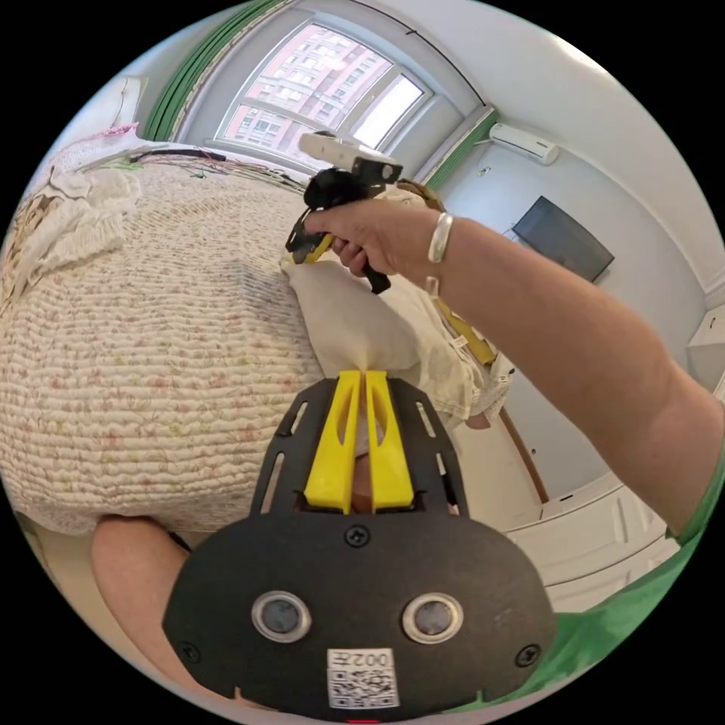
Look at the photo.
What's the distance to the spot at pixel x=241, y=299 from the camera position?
21.7 cm
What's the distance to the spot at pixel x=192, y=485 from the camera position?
12.3 cm
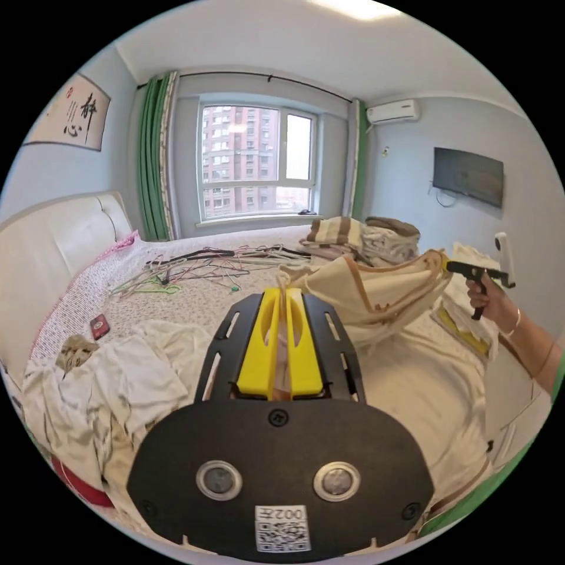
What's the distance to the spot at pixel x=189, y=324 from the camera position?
46.5 cm
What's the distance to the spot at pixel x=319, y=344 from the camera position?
7.9 cm
